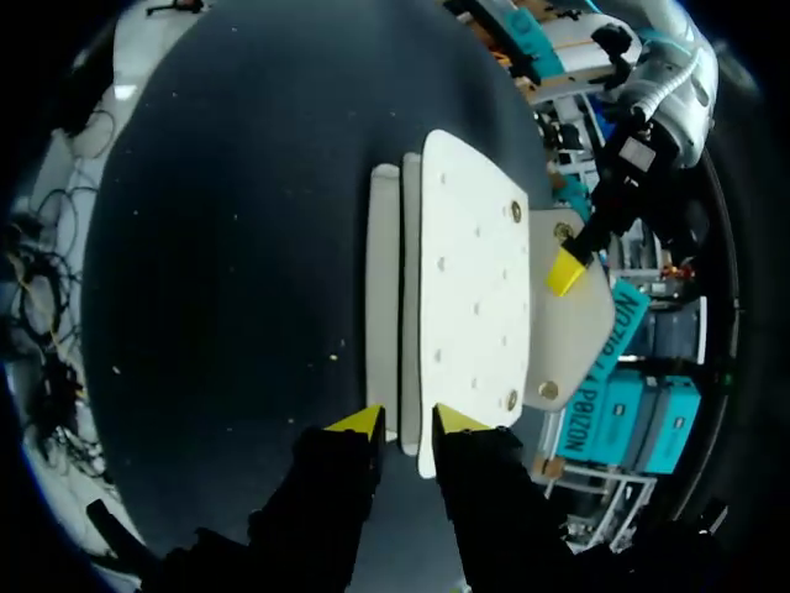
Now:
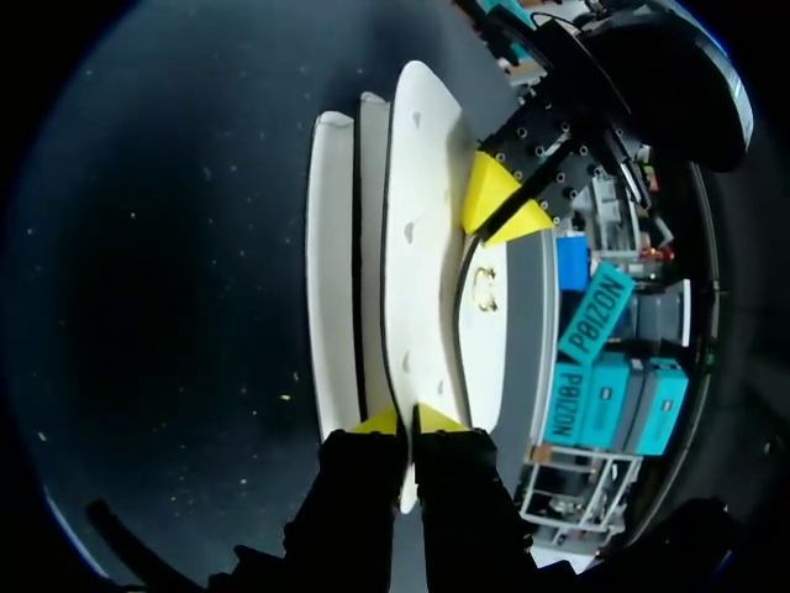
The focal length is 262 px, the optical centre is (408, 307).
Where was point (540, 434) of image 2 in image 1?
[553, 448]
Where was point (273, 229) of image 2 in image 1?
[334, 236]
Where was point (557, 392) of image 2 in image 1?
[572, 407]
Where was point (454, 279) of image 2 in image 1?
hidden
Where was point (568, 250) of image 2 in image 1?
hidden
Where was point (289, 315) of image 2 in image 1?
[342, 296]
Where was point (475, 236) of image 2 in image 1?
moved
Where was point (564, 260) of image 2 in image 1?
hidden
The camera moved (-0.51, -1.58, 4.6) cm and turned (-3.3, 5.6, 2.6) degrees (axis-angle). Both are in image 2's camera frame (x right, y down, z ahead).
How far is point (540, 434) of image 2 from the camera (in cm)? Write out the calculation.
Same point in image 1: (553, 448)
Lens distortion: too large to triangulate
Depth by eye ≈ 87.5 cm
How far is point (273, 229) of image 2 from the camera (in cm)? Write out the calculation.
Same point in image 1: (334, 236)
Lens distortion: too large to triangulate
Depth by eye ≈ 9.1 cm
